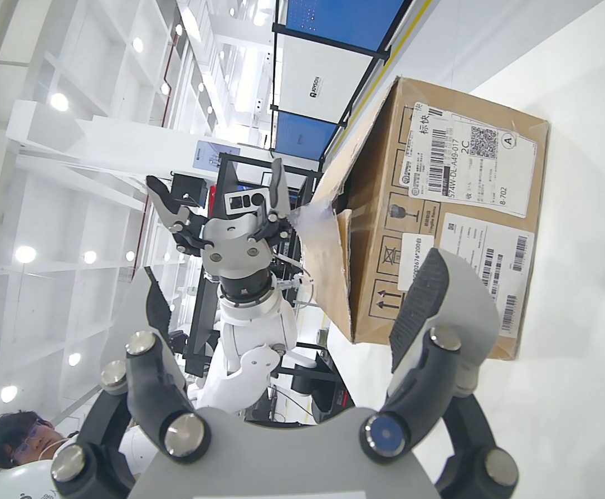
[request] I'd like the distance from the camera to the labelled box at (450, 195).
[reply] 24.4 cm
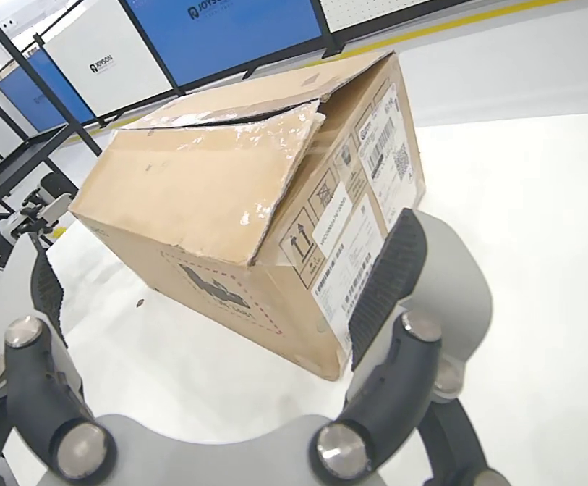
[request] I'd like the distance from the camera to point (262, 321).
[reply] 28.3 cm
